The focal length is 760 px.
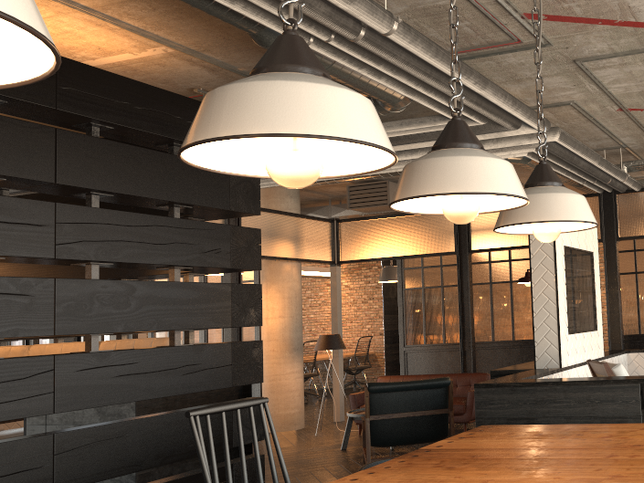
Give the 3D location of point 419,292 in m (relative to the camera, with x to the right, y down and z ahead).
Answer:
(1.38, 0.75, 11.34)

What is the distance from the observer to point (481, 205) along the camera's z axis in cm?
212

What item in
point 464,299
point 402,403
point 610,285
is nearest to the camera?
point 402,403

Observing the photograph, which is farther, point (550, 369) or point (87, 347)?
point (550, 369)

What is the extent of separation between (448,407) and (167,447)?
7.93 feet

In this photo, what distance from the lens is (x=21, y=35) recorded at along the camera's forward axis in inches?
39.7

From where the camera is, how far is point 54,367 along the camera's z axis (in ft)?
14.6

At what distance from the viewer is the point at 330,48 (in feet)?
14.1

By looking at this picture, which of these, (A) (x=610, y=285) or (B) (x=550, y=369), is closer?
(B) (x=550, y=369)

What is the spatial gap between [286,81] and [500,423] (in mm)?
4118

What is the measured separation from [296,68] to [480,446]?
1853 millimetres

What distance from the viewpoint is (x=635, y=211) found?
852 cm

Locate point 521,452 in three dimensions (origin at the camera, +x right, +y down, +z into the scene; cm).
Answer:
(66, 73, 256)

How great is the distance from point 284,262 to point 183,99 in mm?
5255

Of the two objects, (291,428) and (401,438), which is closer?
(401,438)

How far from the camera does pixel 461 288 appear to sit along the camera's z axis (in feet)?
32.2

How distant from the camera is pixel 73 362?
452cm

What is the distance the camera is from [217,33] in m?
5.16

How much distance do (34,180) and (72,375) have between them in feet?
3.29

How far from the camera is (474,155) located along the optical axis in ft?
6.07

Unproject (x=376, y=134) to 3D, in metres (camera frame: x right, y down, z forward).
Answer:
(0.09, -0.18, 1.34)

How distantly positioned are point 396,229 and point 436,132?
442 centimetres

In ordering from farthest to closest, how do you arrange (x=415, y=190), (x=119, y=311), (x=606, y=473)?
(x=119, y=311) → (x=606, y=473) → (x=415, y=190)
